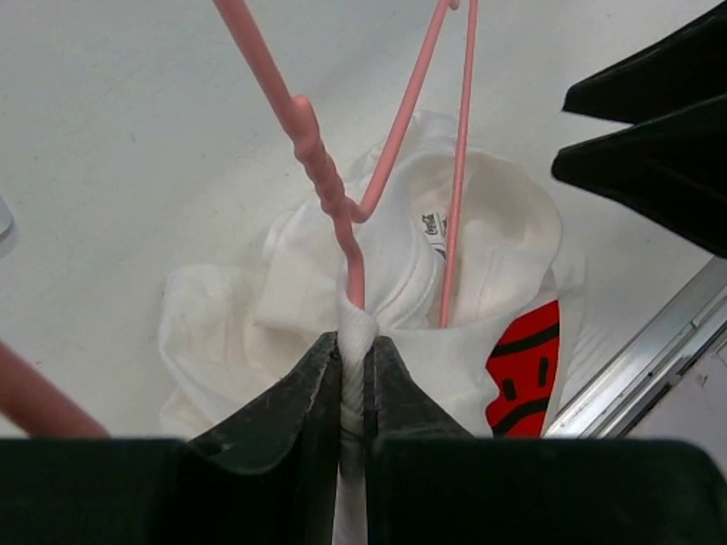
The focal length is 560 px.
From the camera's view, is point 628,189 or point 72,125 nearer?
point 628,189

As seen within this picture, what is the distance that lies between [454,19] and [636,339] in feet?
0.904

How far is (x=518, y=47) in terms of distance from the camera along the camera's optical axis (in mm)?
429

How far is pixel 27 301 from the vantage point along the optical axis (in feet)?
1.284

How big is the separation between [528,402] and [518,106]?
23.4 centimetres

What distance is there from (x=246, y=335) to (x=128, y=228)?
4.55 inches

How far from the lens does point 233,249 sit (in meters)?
0.399

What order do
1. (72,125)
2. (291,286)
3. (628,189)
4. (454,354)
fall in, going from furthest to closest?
(72,125), (291,286), (628,189), (454,354)

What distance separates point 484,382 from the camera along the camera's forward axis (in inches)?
7.55

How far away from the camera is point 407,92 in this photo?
41.4cm

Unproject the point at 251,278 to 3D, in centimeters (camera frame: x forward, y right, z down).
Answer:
(39.4, -7.8, 0.4)

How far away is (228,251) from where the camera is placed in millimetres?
399

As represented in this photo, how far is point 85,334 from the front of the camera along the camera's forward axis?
0.388 meters

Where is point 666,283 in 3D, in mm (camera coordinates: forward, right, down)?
(400, 219, 8)

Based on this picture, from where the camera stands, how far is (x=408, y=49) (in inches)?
16.83

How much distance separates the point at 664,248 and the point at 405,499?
43.3cm

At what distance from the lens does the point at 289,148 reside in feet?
1.354

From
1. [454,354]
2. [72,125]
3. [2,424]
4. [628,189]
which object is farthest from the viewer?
[72,125]

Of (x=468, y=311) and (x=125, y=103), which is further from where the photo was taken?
(x=125, y=103)

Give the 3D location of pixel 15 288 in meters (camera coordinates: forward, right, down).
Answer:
(0.392, -0.242, 0.011)

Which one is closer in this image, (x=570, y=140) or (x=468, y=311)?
(x=468, y=311)

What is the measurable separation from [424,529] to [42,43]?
1.632ft

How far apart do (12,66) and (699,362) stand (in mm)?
544
